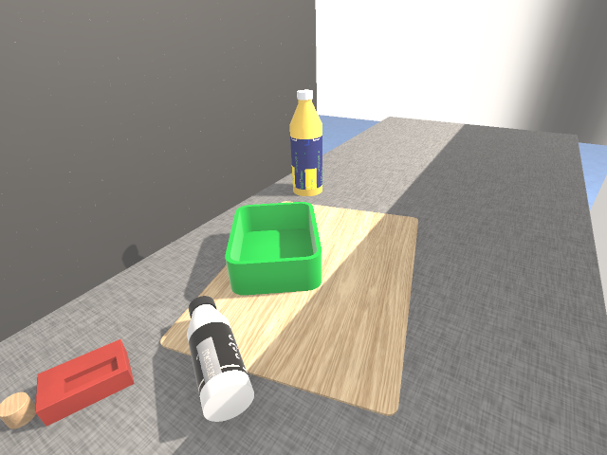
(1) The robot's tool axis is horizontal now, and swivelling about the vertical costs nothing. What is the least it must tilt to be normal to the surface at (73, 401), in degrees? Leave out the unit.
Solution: 1
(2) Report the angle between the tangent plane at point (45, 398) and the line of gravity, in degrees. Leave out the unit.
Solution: 90
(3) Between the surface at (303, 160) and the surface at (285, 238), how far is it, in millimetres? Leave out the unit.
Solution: 186
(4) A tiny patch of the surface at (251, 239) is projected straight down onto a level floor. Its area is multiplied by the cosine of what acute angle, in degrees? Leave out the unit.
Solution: 0
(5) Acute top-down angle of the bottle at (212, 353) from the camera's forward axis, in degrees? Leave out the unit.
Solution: 24
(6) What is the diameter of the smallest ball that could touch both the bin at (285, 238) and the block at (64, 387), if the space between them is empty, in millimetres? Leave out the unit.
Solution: 136
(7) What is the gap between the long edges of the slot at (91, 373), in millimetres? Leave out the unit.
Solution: 17
